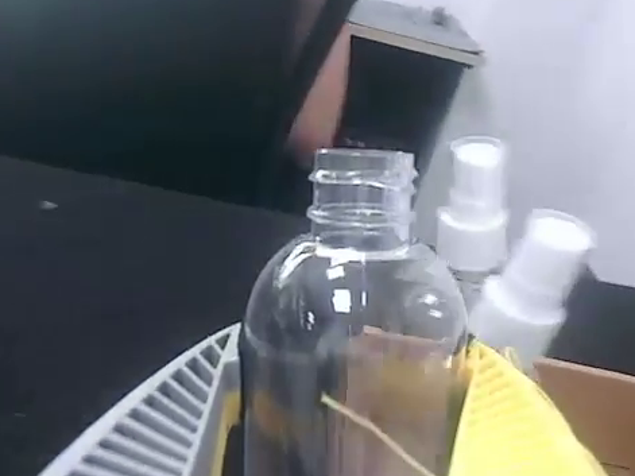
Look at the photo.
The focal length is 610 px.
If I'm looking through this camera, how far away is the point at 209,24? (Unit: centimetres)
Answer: 55.1 cm.
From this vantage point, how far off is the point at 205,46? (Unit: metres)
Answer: 0.565 m.
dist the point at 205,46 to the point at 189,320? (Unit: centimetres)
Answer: 33.9 cm.
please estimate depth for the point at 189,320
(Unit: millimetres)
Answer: 307 mm.
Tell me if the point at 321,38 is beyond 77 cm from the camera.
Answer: Nope.
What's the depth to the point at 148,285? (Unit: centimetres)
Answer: 32.4 cm.
